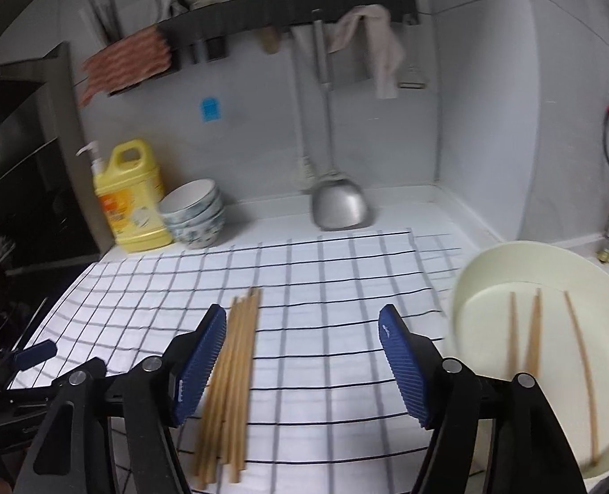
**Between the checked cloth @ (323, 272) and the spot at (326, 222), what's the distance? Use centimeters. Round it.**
11 cm

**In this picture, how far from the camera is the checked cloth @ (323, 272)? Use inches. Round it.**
15 in

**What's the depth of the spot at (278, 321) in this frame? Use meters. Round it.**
0.31 m

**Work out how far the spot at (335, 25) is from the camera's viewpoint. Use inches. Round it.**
12 in

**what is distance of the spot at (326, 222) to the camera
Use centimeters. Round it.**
45 cm

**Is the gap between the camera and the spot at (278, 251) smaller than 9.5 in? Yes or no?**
no

